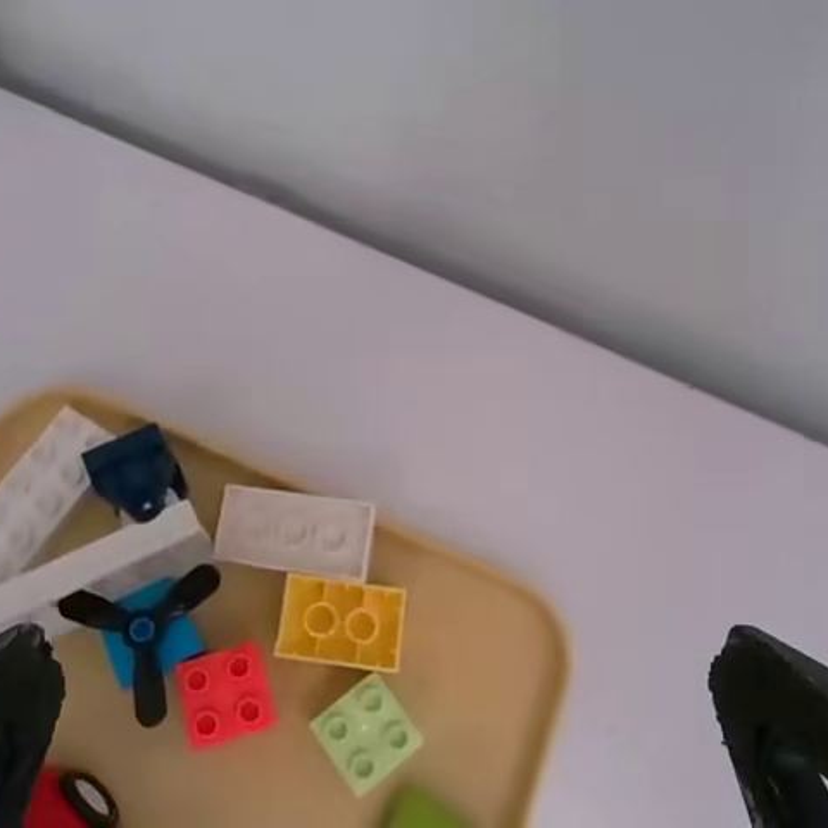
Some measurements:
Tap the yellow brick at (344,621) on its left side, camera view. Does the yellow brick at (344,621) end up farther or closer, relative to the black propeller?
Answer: farther
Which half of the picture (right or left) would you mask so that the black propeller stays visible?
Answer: right
